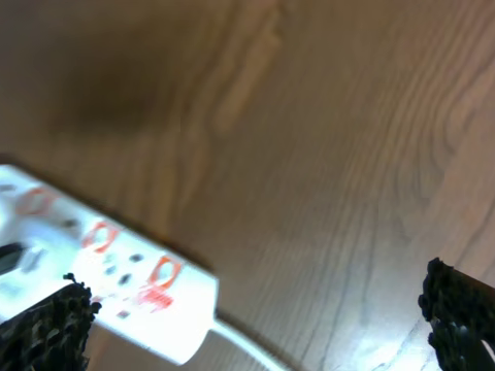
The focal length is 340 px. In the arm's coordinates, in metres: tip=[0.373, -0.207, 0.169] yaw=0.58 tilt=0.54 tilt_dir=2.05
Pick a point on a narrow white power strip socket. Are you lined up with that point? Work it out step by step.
Narrow white power strip socket: pixel (156, 293)
Spot straight below the gripper: (231, 251)
Error right in the image ≈ -0.056 m
Error up in the image ≈ -0.028 m
Image right, in the arm's axes = (cos(yaw), sin(yaw)) = (cos(0.58), sin(0.58)) = (0.836, 0.548)
Image up, in the arm's axes = (-sin(yaw), cos(yaw)) = (-0.548, 0.836)
Move = error right · image right + error up · image up = -0.056 · (0.836, 0.548) + (-0.028) · (-0.548, 0.836) = (-0.031, -0.054) m
New position = tip + move = (0.373, -0.207) + (-0.031, -0.054) = (0.342, -0.261) m
Length of the move = √((-0.031)² + (-0.054)²) = 0.062 m
Lined up (within 0.02 m)? 0.062 ≥ 0.02, so no
